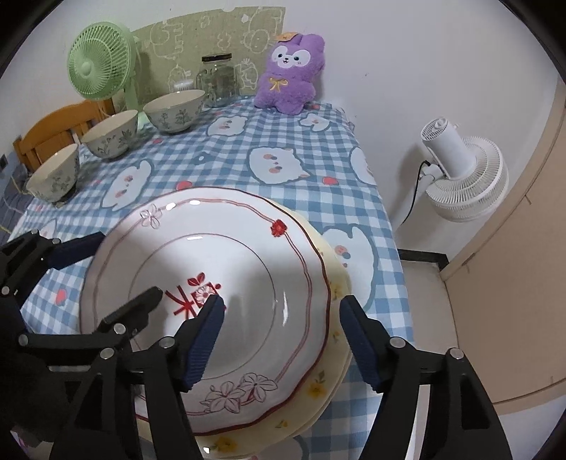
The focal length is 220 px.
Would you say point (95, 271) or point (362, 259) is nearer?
point (95, 271)

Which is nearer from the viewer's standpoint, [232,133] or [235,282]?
[235,282]

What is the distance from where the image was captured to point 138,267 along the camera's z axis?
0.15m

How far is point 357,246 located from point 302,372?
150 millimetres

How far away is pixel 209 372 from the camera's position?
0.12 m

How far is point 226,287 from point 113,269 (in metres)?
0.09

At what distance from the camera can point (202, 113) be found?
1.382 feet

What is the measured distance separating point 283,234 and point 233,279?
50 mm

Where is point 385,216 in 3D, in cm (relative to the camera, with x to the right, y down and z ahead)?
(13.4, -3.5, 25.4)

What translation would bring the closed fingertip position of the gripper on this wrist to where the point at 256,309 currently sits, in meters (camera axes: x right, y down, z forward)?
(-0.018, 0.010, 0.017)

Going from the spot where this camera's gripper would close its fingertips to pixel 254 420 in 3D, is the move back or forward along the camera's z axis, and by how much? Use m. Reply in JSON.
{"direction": "back", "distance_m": 0.046}

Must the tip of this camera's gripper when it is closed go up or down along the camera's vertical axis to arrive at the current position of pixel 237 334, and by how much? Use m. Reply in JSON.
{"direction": "down", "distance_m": 0.025}

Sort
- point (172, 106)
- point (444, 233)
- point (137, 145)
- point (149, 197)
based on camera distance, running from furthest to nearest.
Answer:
point (444, 233) > point (137, 145) > point (172, 106) > point (149, 197)

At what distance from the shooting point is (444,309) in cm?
93.4

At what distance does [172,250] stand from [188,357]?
0.12 meters

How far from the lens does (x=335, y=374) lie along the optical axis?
0.366ft

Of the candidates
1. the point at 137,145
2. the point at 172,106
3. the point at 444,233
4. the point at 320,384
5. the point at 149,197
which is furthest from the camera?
the point at 444,233

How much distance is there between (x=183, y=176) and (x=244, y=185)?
94mm

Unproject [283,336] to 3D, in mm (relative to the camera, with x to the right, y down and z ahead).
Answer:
(2, 57, 126)

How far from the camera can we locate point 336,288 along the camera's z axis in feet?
0.47

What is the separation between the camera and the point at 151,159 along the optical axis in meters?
0.30

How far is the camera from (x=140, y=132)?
370 millimetres

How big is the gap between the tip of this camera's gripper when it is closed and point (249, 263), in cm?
4.9

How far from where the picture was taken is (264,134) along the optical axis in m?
0.36

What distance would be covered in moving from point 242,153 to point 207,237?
192 mm

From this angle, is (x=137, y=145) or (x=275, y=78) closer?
(x=137, y=145)

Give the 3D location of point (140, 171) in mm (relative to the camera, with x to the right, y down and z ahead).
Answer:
(-222, -113, 279)
